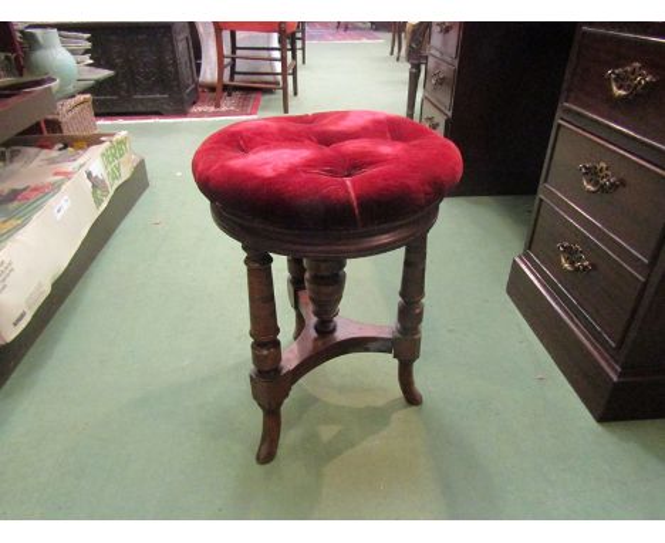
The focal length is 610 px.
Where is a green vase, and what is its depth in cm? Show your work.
Position in the image: (50, 58)
Endpoints: (29, 29), (73, 91)
Apparent size = √((73 − 29)² + (91 − 29)²) = 76 px
True size ≈ 20.9 cm
Depth = focal length × true size / apparent size = 610 × 20.9 / 76 = 167.8 cm
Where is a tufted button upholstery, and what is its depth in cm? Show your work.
Position in the image: (326, 168)
Endpoints: (195, 171), (459, 168)
Apparent size = √((459 − 195)² + (171 − 168)²) = 264 px
True size ≈ 33.2 cm
Depth = focal length × true size / apparent size = 610 × 33.2 / 264 = 76.7 cm
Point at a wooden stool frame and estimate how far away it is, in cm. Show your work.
Position in the image: (321, 306)
Endpoints: (250, 383), (432, 206)
Apparent size = √((432 − 250)² + (383 − 206)²) = 254 px
True size ≈ 39.5 cm
Depth = focal length × true size / apparent size = 610 × 39.5 / 254 = 94.9 cm
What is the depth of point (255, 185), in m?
0.727
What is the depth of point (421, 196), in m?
0.743
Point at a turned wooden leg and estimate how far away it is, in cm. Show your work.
Position in the image: (266, 353)
Endpoints: (257, 253), (272, 458)
Apparent size = √((272 − 257)² + (458 − 253)²) = 206 px
True size ≈ 30.3 cm
Depth = focal length × true size / apparent size = 610 × 30.3 / 206 = 89.7 cm
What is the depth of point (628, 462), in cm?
98.5
